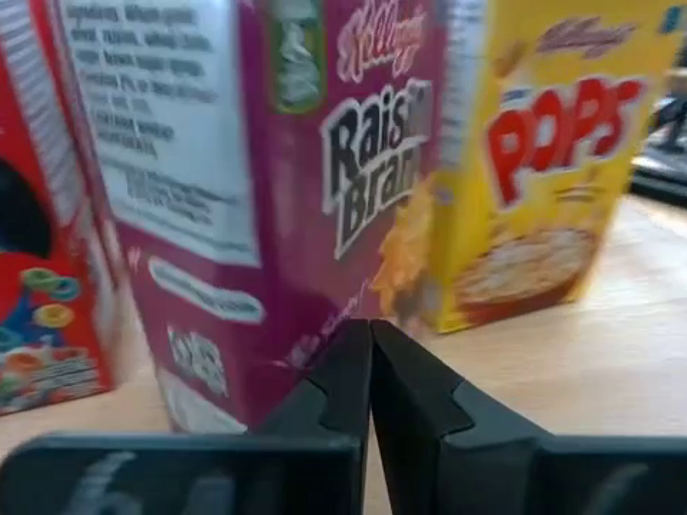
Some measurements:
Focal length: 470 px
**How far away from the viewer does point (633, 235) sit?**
approx. 9.7in

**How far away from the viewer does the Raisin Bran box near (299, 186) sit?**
approx. 3.0in

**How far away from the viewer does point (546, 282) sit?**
approx. 7.1in

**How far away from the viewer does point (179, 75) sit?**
approx. 2.6in

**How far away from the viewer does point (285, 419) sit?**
approx. 2.4in

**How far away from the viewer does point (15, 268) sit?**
approx. 4.9in

